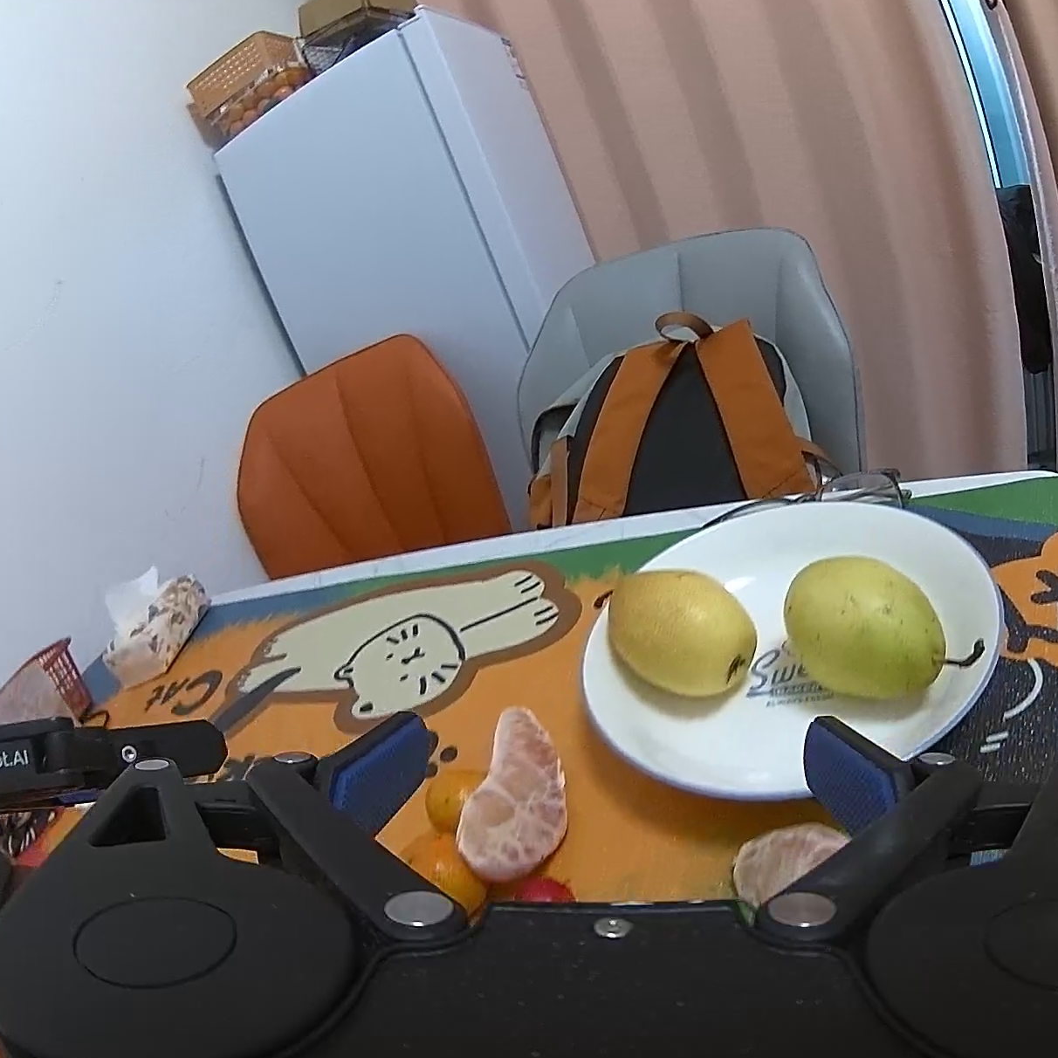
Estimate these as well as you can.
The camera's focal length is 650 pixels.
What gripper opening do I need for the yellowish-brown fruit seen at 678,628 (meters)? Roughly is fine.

Around 0.07 m

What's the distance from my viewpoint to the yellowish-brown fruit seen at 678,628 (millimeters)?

Around 301 mm

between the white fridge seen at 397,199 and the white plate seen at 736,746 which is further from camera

The white fridge

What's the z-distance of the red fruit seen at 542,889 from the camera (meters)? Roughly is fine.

Around 0.24 m

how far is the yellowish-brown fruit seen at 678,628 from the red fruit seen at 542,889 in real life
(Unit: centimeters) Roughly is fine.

Around 13 cm

